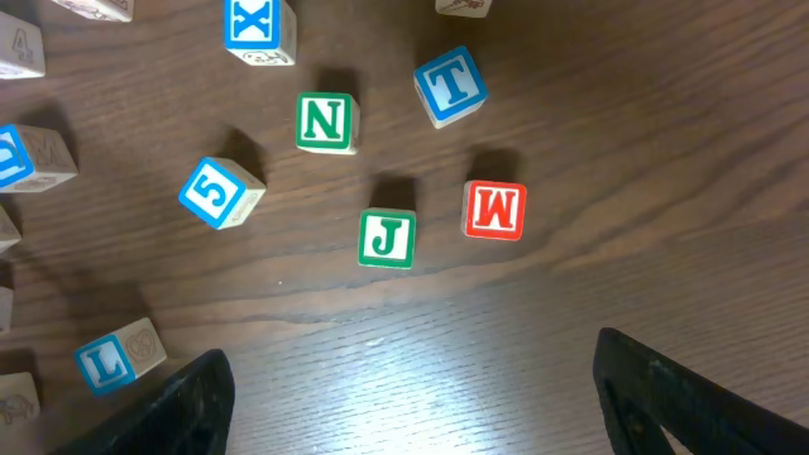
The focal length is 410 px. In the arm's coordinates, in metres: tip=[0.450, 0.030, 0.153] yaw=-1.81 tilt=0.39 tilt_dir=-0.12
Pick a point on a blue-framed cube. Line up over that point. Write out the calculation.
Blue-framed cube: at (450, 87)
Where the gripper would land: (414, 271)
Offset right in the picture ≈ 0.018 m
Offset up in the picture ≈ 0.102 m
Picture right, in the arm's axes = (cos(yaw), sin(yaw)) = (cos(-1.81), sin(-1.81)) = (-0.237, -0.972)
Picture up, in the arm's axes = (-sin(yaw), cos(yaw)) = (0.972, -0.237)
Move = offset right × picture right + offset up × picture up = 0.018 × (-0.237, -0.972) + 0.102 × (0.972, -0.237) = (0.095, -0.042) m
Goal = tip + move = (0.450, 0.030) + (0.095, -0.042) = (0.545, -0.012) m
Distance to move = √(0.095² + (-0.042)²) = 0.104 m
Lined up already (within 0.02 m)? 0.104 ≥ 0.02, so no
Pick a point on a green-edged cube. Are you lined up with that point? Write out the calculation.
Green-edged cube: at (386, 223)
Where the gripper would land: (414, 271)
Offset right in the picture ≈ -0.015 m
Offset up in the picture ≈ 0.031 m
Picture right, in the arm's axes = (cos(yaw), sin(yaw)) = (cos(-1.81), sin(-1.81)) = (-0.237, -0.972)
Picture up, in the arm's axes = (-sin(yaw), cos(yaw)) = (0.972, -0.237)
Move = offset right × picture right + offset up × picture up = -0.015 × (-0.237, -0.972) + 0.031 × (0.972, -0.237) = (0.034, 0.007) m
Goal = tip + move = (0.450, 0.030) + (0.034, 0.007) = (0.484, 0.037) m
Distance to move = √(0.034² + 0.007²) = 0.035 m
Lined up (within 0.02 m)? 0.035 ≥ 0.02, so no
